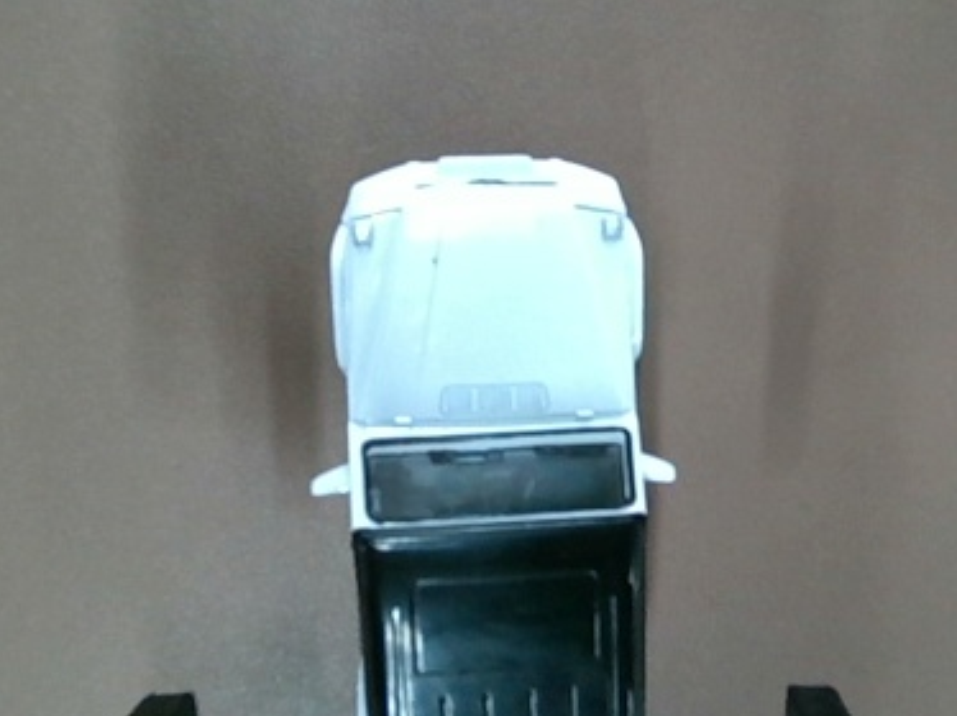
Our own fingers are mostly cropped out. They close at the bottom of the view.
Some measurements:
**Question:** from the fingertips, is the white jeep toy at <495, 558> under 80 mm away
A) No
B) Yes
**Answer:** B

